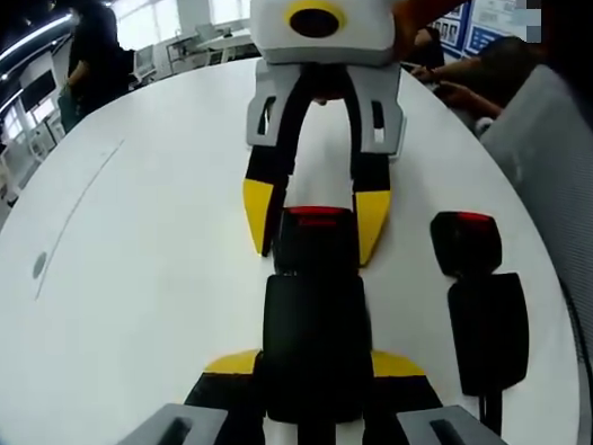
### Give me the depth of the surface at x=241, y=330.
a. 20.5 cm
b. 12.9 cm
b

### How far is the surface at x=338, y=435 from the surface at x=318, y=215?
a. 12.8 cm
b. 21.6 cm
a

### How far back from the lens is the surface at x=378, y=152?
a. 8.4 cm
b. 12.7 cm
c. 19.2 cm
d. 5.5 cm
b

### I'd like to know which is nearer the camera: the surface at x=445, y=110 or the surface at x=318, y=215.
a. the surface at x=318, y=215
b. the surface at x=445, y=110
a

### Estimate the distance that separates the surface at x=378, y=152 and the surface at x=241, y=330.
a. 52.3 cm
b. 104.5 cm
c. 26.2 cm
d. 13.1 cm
d

